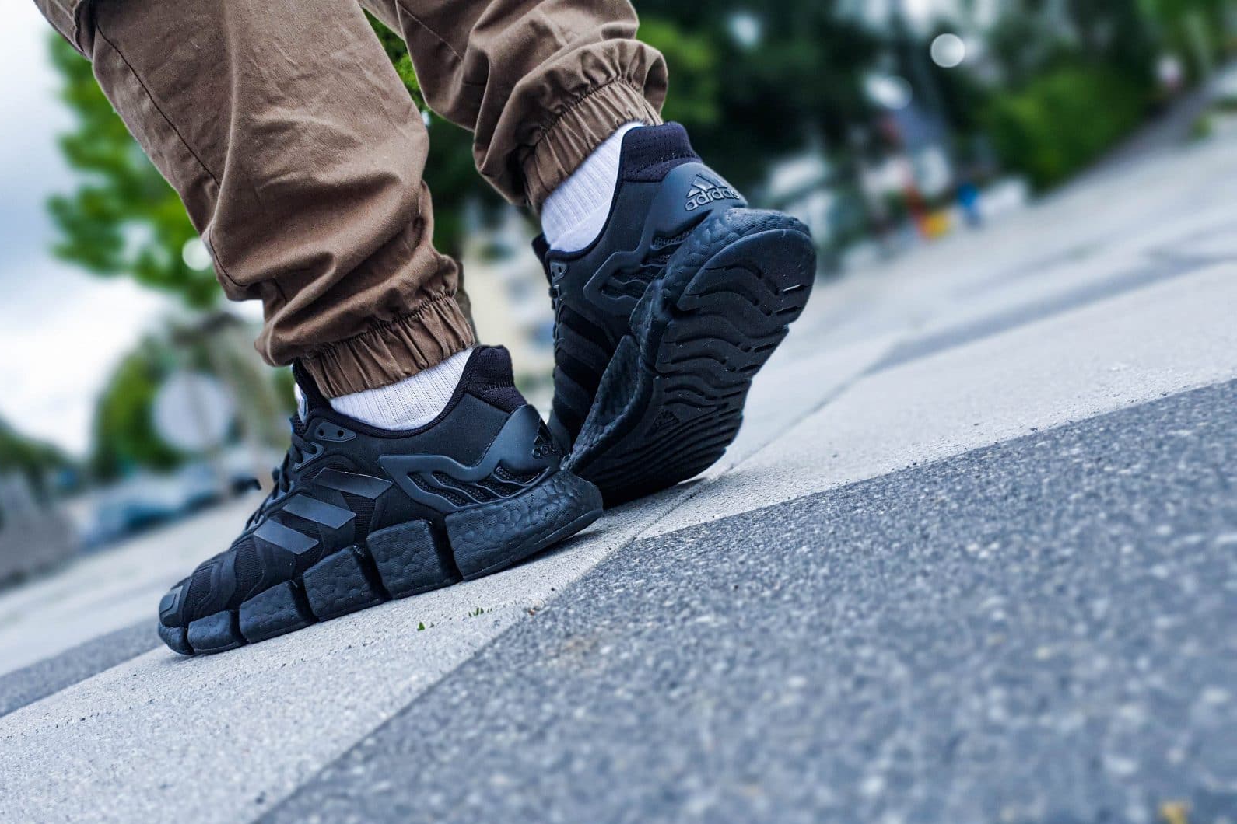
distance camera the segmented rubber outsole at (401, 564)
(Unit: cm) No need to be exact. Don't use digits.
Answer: Ninety-six centimetres.
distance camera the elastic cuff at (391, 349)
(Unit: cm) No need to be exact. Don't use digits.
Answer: Ninety-six centimetres.
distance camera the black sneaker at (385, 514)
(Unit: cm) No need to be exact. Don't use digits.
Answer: Ninety-six centimetres.
